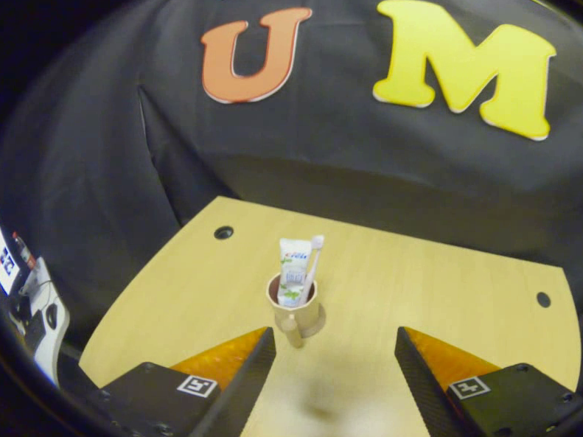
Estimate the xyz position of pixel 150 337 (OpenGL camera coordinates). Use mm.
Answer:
(-303, -259, -359)

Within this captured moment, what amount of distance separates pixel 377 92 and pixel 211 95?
1.317 ft

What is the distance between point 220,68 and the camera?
17.57 inches

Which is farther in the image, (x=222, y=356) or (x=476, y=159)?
(x=476, y=159)

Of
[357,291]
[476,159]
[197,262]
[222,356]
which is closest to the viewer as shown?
[222,356]

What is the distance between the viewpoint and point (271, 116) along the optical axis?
0.480 meters

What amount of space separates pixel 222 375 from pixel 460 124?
46.6 centimetres

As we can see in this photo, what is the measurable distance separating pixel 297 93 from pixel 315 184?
0.793 ft

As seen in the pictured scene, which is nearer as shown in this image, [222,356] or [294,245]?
[222,356]

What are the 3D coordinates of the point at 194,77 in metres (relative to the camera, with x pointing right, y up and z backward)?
(-0.278, 0.419, -0.483)

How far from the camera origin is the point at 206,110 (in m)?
0.536

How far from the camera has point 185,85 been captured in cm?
50.6

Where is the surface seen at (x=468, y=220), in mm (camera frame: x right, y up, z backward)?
(388, 0, -418)

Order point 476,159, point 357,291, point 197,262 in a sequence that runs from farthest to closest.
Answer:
point 197,262, point 357,291, point 476,159

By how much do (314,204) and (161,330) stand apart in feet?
1.613

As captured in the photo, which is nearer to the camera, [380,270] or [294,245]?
[294,245]

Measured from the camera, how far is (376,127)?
38.9cm

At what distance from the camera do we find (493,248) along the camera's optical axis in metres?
0.432

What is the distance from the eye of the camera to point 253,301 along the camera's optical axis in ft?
1.412

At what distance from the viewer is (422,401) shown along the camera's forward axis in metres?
0.064

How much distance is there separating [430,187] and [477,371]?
43.1 centimetres

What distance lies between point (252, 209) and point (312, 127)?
1.095 ft

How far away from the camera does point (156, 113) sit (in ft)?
2.072
